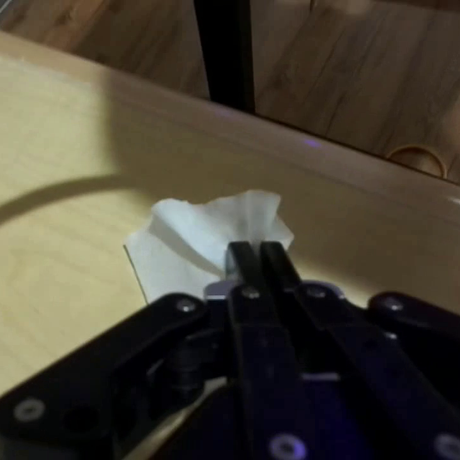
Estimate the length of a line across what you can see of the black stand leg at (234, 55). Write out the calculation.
True size ≈ 8.7 cm
Endpoints: (204, 57), (252, 55)
Size in pixels = √((252 − 204)² + (57 − 55)²) = 48 px
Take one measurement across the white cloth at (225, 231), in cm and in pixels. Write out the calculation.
True size ≈ 6.0 cm
Endpoints: (133, 267), (276, 212)
Size in pixels = √((276 − 133)² + (267 − 212)²) = 153 px
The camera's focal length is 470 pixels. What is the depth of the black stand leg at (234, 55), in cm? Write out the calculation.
Depth = focal length × true size ÷ size in pixels = 470 × 8.7 ÷ 48 = 85.2 cm
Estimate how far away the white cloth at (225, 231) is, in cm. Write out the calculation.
Depth = focal length × true size ÷ size in pixels = 470 × 6.0 ÷ 153 = 18.4 cm
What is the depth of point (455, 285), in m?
0.186
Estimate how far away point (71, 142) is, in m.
0.250
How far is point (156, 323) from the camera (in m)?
0.114
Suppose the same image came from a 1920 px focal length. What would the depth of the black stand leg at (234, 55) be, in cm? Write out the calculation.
Depth = focal length × true size ÷ size in pixels = 1920 × 8.7 ÷ 48 = 348.0 cm
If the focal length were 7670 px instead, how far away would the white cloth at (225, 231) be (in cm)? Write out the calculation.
Depth = focal length × true size ÷ size in pixels = 7670 × 6.0 ÷ 153 = 300.8 cm
